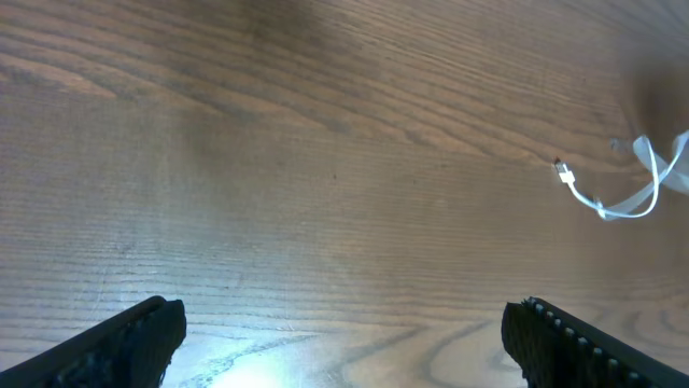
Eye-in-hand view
The range from the camera to the surface at <33, 38> is 23.2 cm.
From where the picture was taken, the surface at <567, 349> is about 7.0 cm away.
The distance from the camera to the surface at <390, 127> is 33.2 cm.
The z-distance from the camera to the surface at <608, 138> is 44.9 cm.
